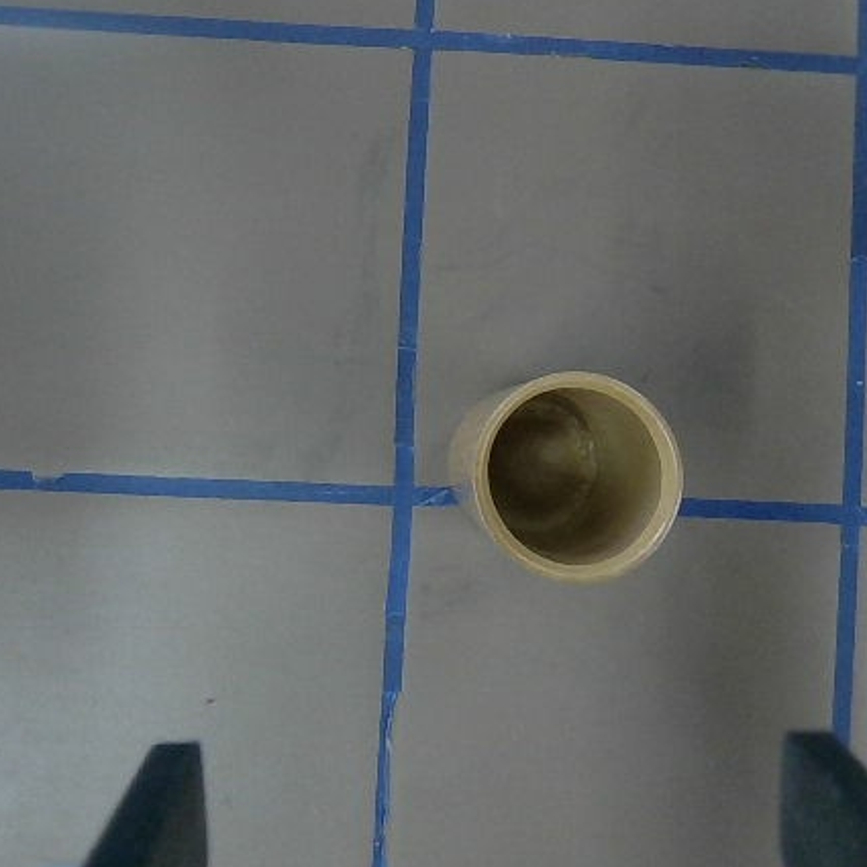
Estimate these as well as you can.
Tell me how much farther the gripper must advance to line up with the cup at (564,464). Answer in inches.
12.8
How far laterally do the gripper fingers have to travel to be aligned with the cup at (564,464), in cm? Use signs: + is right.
+6.3
